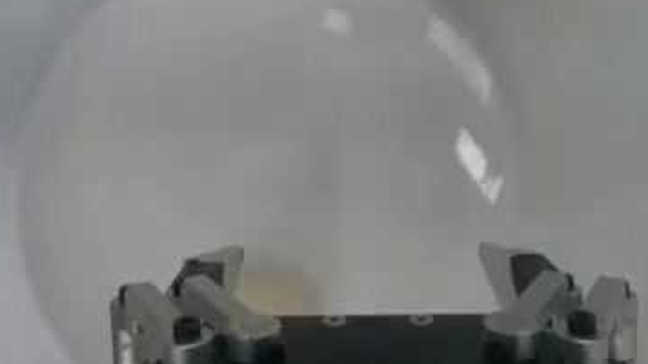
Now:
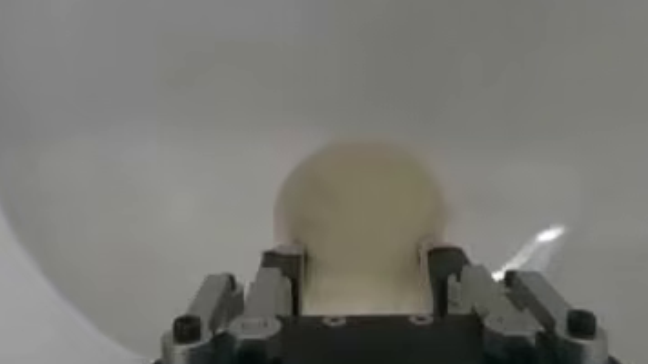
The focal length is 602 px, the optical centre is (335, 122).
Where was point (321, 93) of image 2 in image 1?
[291, 202]
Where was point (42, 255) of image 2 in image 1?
[53, 309]
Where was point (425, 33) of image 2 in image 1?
[378, 164]
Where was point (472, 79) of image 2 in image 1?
[410, 203]
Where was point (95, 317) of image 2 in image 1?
out of view
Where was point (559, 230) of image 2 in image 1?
hidden
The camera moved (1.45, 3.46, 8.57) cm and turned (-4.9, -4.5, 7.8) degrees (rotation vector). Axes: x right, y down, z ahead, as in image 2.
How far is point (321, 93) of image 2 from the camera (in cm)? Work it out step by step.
Same point in image 1: (291, 202)
Lens distortion: small
With the camera's turn undone = (291, 202) rotated by (4.9, 4.5, -7.8) degrees = (346, 152)
Shift in y = 152 - 93 = 59 px
Pixels from centre = 152 - 122 = 30 px
Depth = (focal length * move down - pixels from centre * move ahead) / shift = (602 * 3.46 - 30 * 8.57) / 59 = (2082.92 - 257.1) / 59 = 1825.82 / 59 = 30.9 cm
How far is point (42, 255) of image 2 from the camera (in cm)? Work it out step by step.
Same point in image 1: (53, 309)
Lens distortion: small
With the camera's turn undone = (53, 309) rotated by (4.9, 4.5, -7.8) degrees = (137, 280)
Shift in x = 137 - 42 = 95 px
Pixels from centre = 137 - 335 = -198 px
Depth = (focal length * move right - pixels from centre * move ahead) / shift = (602 * 1.45 - (-198) * 8.57) / 95 = (872.9 - (-1696.86)) / 95 = 2569.76 / 95 = 27.1 cm
